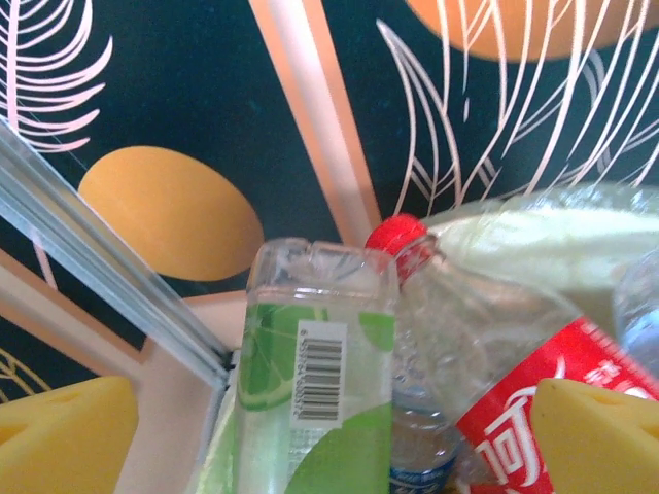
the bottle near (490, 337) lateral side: Right.
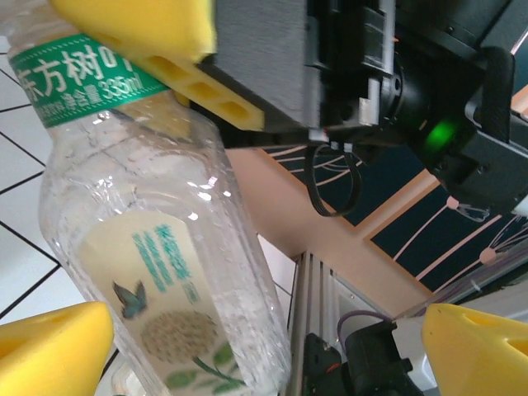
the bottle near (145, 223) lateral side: Left.
